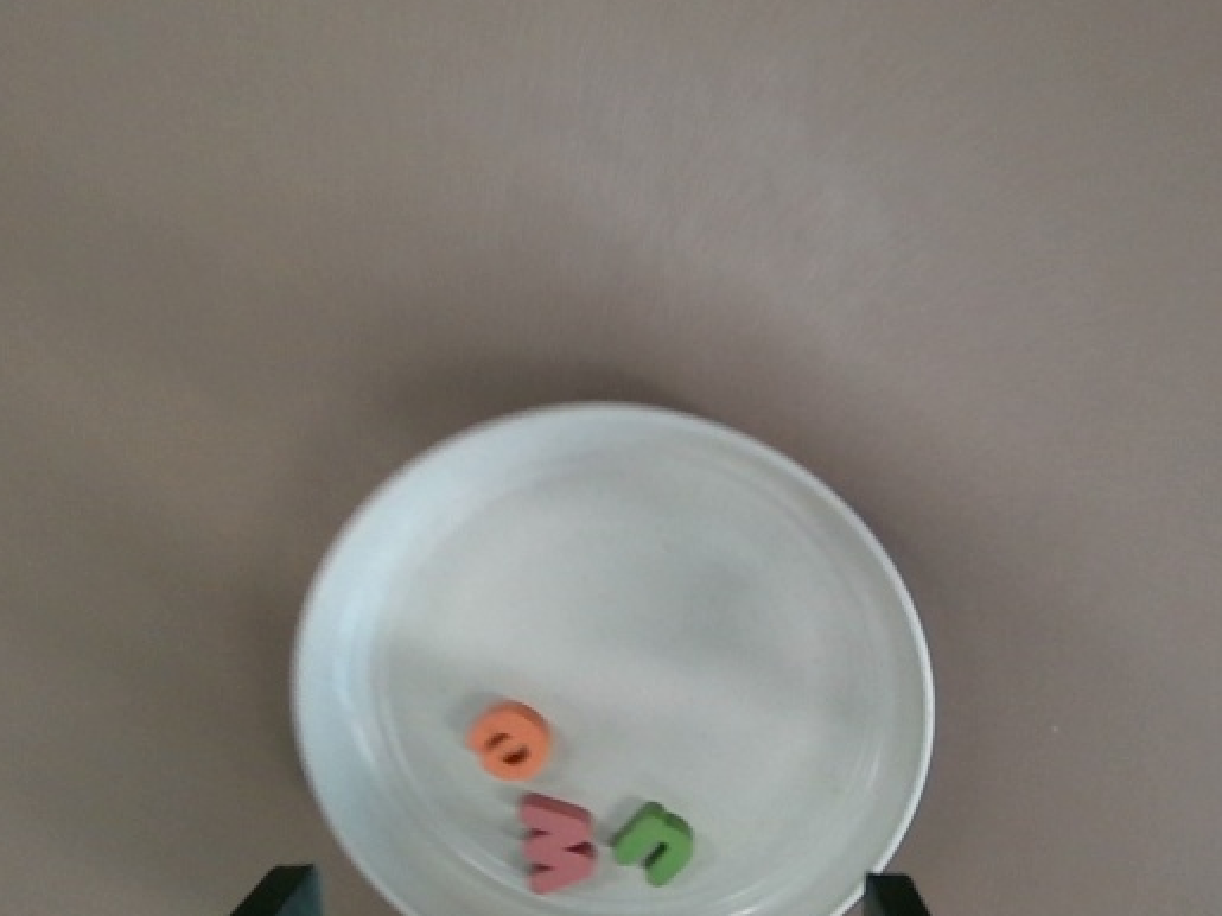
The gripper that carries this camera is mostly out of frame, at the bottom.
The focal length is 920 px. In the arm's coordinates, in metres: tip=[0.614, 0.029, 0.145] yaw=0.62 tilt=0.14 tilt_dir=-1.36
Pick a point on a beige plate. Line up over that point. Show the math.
Beige plate: at (658, 575)
Going straight down, the gripper lands at: (647, 635)
Offset right in the picture ≈ 0.004 m
Offset up in the picture ≈ 0.021 m
Picture right, in the arm's axes = (cos(yaw), sin(yaw)) = (cos(0.62), sin(0.62)) = (0.814, 0.581)
Picture up, in the arm's axes = (-sin(yaw), cos(yaw)) = (-0.581, 0.814)
Move = offset right × picture right + offset up × picture up = 0.004 × (0.814, 0.581) + 0.021 × (-0.581, 0.814) = (-0.009, 0.019) m
New position = tip + move = (0.614, 0.029) + (-0.009, 0.019) = (0.605, 0.048) m
Distance to move = √((-0.009)² + 0.019²) = 0.021 m
Lined up already (within 0.02 m)? 0.021 ≥ 0.02, so no
